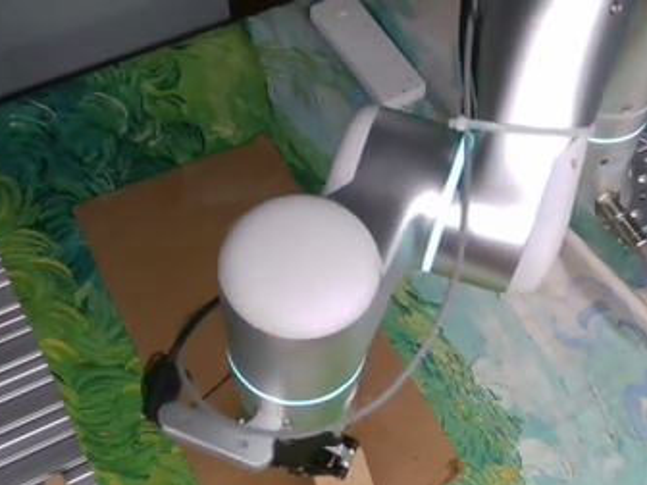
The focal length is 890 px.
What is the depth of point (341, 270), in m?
0.48
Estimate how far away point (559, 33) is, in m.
0.54
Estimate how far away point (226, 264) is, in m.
0.48
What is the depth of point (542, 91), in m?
0.56
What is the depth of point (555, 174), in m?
0.57
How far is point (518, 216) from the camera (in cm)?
57.2
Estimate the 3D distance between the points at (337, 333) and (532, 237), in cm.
15.3
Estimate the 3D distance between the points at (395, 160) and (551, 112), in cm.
10.3
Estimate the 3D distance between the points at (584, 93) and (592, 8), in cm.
5.0
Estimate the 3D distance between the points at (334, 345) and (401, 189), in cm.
11.0
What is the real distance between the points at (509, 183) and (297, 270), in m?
0.17
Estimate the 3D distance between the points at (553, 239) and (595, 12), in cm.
14.1
